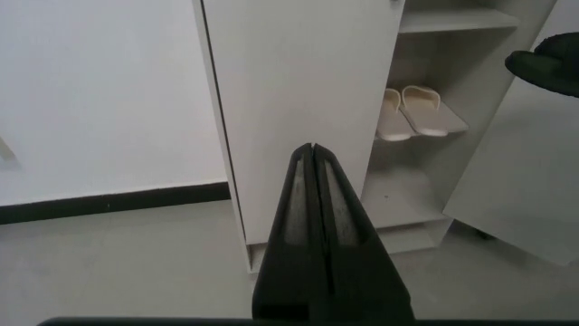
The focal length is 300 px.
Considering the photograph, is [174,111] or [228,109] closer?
[228,109]

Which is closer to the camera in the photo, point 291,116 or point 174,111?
point 291,116

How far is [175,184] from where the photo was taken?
0.865 metres

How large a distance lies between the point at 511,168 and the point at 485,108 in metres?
0.126

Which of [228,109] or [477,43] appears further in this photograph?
[477,43]

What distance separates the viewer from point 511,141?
53.7 cm

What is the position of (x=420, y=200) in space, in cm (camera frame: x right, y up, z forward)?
(33.6, -8.5, 75.6)

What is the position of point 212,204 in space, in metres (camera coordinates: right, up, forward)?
(-0.232, -0.111, 0.900)

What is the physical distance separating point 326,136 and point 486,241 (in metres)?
0.677

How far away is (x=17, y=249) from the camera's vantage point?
809 millimetres

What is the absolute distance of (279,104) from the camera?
42.2 centimetres

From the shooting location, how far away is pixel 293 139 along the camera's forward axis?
470mm

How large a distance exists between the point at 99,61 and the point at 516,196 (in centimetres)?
89.8

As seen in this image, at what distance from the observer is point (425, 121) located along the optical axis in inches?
23.93

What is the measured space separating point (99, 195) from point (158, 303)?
0.364 meters

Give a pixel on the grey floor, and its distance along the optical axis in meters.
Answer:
[136,263], 0.782 meters

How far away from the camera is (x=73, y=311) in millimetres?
678

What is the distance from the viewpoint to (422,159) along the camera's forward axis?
0.815m
